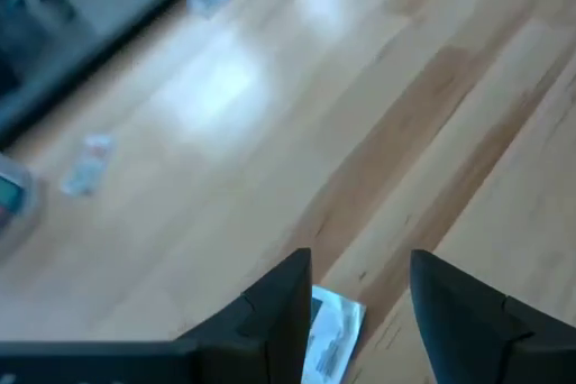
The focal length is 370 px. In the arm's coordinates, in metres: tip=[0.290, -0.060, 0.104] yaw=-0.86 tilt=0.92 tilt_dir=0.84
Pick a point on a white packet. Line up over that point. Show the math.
White packet: at (338, 313)
Where the gripper would land: (385, 340)
Error right in the picture ≈ -0.026 m
Error up in the picture ≈ 0.016 m
Picture right, in the arm's axes = (cos(yaw), sin(yaw)) = (cos(-0.86), sin(-0.86)) = (0.652, -0.758)
Picture up, in the arm's axes = (-sin(yaw), cos(yaw)) = (0.758, 0.652)
Move = error right × picture right + error up × picture up = -0.026 × (0.652, -0.758) + 0.016 × (0.758, 0.652) = (-0.005, 0.030) m
Target = tip + move = (0.290, -0.060) + (-0.005, 0.030) = (0.285, -0.030) m
Distance to move = √((-0.005)² + 0.030²) = 0.030 m
Already lined up (within 0.02 m)? 0.030 ≥ 0.02, so no
